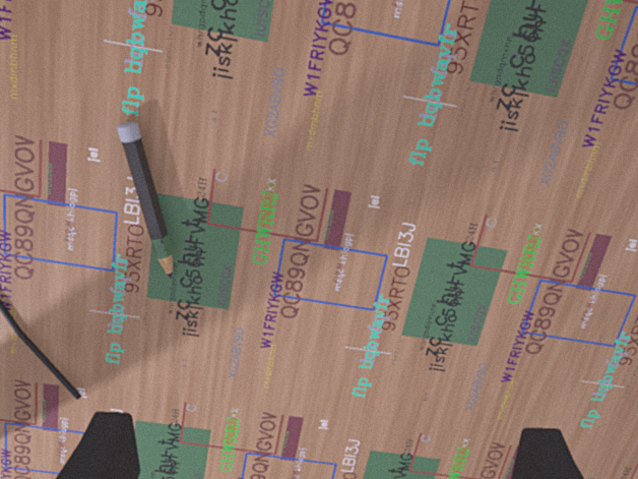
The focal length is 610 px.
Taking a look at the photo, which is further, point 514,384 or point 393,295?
point 514,384

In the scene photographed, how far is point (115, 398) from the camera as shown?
39.5 cm

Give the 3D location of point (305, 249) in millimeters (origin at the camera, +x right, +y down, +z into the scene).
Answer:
(-8, 6, 360)

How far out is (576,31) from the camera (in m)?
0.318

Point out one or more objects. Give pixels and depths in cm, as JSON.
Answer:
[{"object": "pencil", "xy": [146, 193], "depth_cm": 33.4}]

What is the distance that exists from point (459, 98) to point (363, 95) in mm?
53

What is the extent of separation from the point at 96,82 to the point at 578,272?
0.299 m

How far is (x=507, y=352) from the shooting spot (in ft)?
1.282

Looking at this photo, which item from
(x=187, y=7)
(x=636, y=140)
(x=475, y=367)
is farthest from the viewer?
(x=475, y=367)

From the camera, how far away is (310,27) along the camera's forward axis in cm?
31.4

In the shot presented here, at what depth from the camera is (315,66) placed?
1.054 ft

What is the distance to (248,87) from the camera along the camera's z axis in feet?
1.064

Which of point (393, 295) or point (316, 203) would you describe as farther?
point (393, 295)

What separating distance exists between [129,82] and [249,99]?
64 millimetres

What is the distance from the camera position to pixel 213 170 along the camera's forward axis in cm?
34.1

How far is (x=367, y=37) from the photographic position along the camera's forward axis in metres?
0.316

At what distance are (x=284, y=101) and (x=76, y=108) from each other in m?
0.112

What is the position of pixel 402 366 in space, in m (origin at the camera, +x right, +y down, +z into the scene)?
(0.054, 0.082, 0.392)
